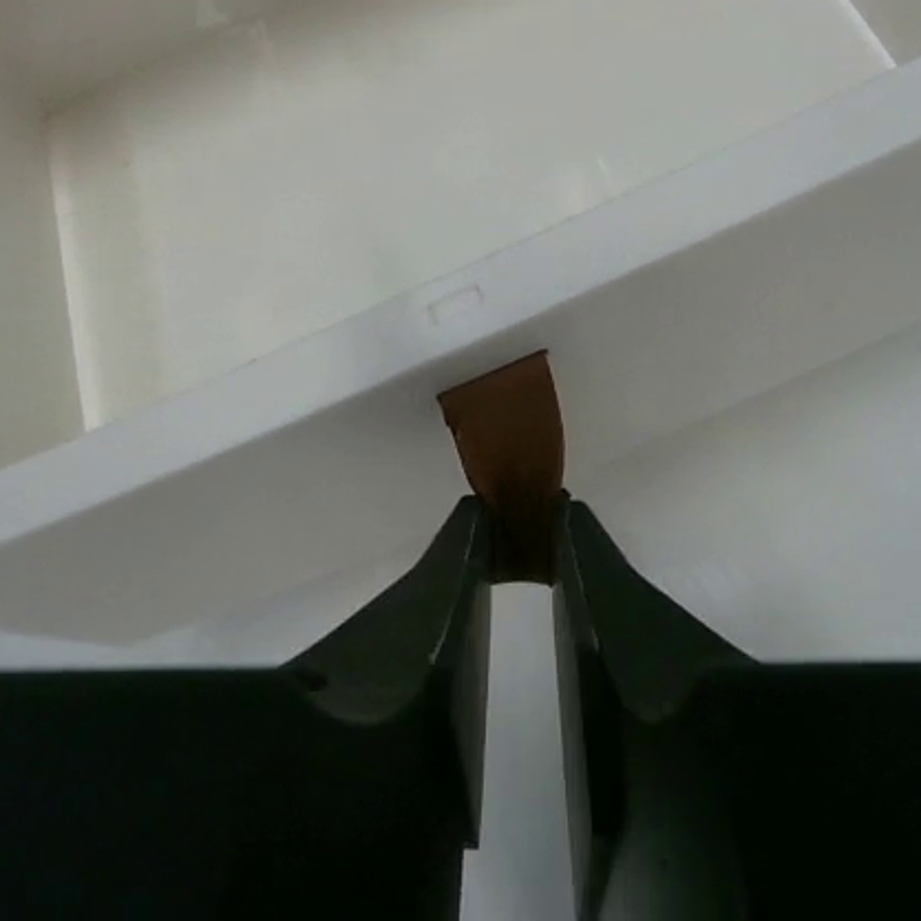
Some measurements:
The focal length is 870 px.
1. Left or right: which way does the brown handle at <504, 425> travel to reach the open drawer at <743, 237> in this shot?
right
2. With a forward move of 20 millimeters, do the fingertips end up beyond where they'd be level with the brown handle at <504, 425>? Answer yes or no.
yes
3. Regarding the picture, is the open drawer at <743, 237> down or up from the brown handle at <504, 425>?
up
